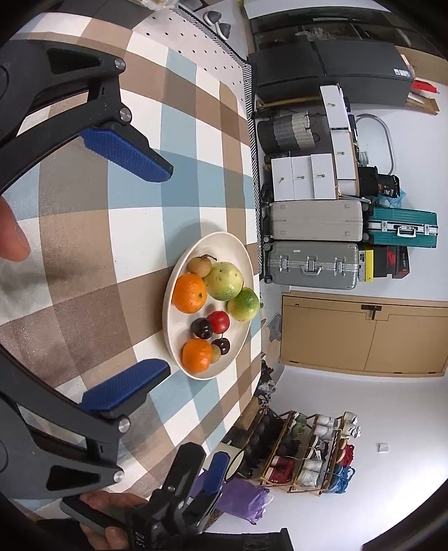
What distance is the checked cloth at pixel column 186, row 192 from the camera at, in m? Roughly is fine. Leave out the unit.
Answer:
0.27
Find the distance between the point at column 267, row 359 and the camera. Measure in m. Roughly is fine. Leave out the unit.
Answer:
2.42
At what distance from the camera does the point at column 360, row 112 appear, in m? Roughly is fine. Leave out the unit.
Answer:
1.59
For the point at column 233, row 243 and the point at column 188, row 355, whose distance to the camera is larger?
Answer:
point at column 233, row 243
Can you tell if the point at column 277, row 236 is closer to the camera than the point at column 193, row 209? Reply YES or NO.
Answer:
NO
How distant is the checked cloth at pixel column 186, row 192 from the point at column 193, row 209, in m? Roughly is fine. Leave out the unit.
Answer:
0.03
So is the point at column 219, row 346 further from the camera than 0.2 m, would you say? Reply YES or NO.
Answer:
YES
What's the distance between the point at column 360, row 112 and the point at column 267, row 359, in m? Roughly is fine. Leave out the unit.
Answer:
3.23
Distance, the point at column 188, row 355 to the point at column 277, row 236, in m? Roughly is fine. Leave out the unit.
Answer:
1.72
